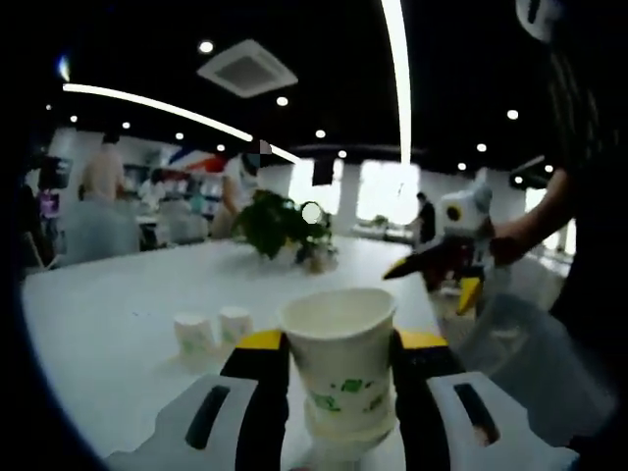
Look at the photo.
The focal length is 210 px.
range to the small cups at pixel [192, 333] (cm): 21.5
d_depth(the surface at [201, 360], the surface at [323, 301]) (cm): 10.0
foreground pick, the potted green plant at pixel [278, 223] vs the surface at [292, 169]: potted green plant at pixel [278, 223]
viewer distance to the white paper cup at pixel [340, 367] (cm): 8.1
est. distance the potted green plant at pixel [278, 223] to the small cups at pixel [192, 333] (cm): 51.5
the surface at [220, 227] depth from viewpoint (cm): 132.7
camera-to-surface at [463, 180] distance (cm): 455.4
